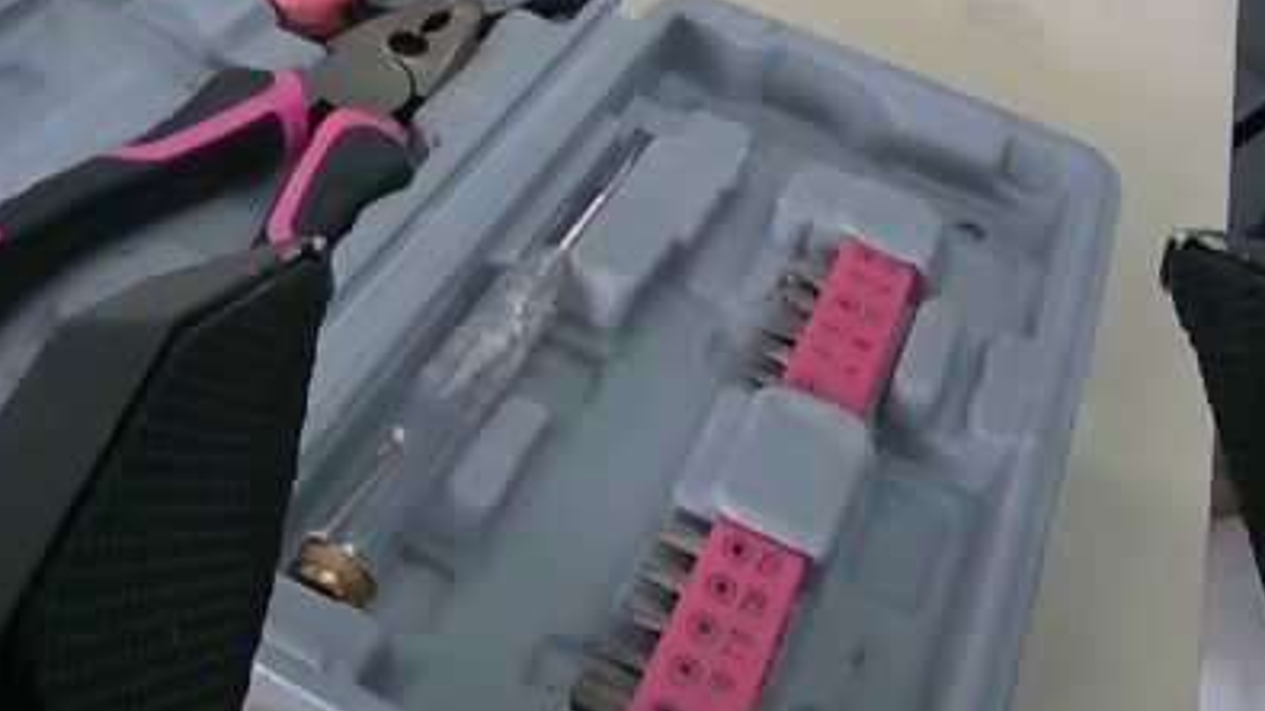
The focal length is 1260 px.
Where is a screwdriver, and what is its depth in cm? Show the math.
Pixel: (485, 350)
Endpoints: (447, 340), (511, 382)
Size in pixels = sqrt((511 - 447)^2 + (382 - 340)^2) = 77 px
True size: about 1.4 cm
Distance from the camera = focal length * true size / size in pixels = 1260 * 1.4 / 77 = 22.9 cm
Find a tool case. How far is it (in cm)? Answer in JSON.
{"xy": [14, 59], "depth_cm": 26.7}
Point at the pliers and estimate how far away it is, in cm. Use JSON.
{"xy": [334, 116], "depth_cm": 25.6}
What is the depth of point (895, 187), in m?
0.272
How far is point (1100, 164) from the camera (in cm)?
28.7
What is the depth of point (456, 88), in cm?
27.7
